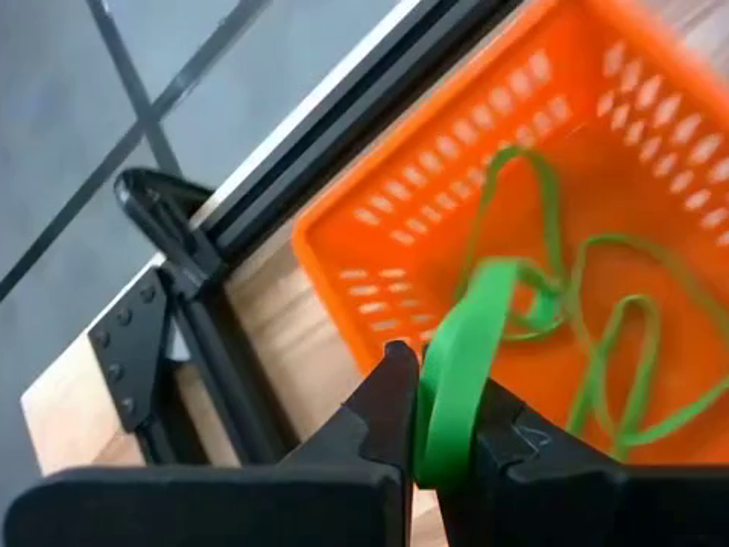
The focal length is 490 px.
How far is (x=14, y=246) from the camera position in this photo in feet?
6.302

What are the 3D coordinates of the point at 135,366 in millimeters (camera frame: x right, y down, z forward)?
(-112, 46, 242)

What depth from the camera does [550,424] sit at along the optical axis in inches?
2.69

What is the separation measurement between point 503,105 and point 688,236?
0.238 feet

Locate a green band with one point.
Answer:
(459, 373)

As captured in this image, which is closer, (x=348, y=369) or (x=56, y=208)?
(x=348, y=369)

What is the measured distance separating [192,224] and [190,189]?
0.147 ft

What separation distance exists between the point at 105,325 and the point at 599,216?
23.8 centimetres

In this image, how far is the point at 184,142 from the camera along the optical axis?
1.505 metres

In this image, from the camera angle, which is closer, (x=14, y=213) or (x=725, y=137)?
(x=725, y=137)

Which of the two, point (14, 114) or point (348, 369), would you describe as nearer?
point (348, 369)

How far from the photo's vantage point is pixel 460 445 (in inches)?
2.77

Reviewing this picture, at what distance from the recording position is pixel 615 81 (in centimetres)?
14.1

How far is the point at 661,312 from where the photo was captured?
0.513ft

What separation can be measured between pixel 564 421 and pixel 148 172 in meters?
0.227

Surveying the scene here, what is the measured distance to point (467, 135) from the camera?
15.5 centimetres

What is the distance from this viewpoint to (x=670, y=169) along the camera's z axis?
0.480ft

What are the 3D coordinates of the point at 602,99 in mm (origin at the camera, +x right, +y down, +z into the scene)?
(78, -57, 158)
